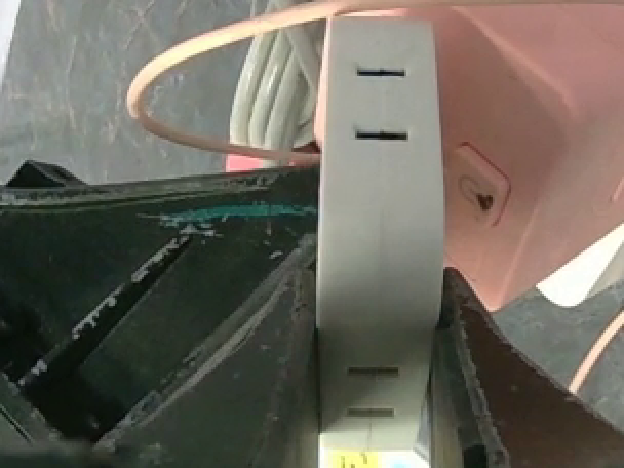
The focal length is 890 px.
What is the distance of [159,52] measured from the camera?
49.2 centimetres

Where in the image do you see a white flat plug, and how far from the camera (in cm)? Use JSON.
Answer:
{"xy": [382, 175], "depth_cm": 11.5}

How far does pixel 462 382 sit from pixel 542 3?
0.230 feet

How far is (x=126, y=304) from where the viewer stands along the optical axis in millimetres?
198

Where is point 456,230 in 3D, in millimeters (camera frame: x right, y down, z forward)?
(26, -1, 154)

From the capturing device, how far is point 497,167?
144mm

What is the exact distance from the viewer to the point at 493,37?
0.446 feet

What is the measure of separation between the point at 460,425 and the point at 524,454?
0.02m

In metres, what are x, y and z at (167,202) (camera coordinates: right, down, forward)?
(-0.031, -0.007, 0.198)

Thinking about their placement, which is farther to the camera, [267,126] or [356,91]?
[267,126]

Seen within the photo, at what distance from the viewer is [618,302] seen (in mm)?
260

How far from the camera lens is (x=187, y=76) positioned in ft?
1.54

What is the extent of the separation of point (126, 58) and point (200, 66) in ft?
0.31

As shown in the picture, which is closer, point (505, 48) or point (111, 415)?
point (505, 48)

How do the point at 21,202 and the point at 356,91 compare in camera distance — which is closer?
the point at 356,91

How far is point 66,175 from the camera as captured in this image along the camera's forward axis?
29.0 centimetres

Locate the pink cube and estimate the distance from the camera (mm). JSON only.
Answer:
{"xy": [551, 72], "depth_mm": 134}

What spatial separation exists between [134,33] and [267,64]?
0.21 metres

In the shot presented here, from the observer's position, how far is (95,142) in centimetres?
61.3
